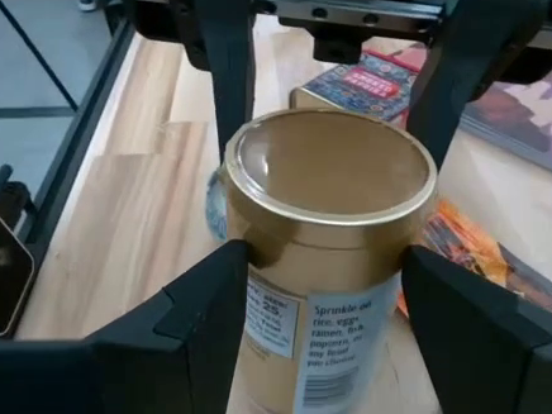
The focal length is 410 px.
Operator: wrist cam: the gold-lidded tan jar at pixel column 331, row 174 above or below the jaws' center line, how far
Robot: Up 0.022 m
Operator: how far forward must the claw go to be level with the gold-lidded tan jar at pixel column 331, row 174
Robot: Roughly 0.006 m
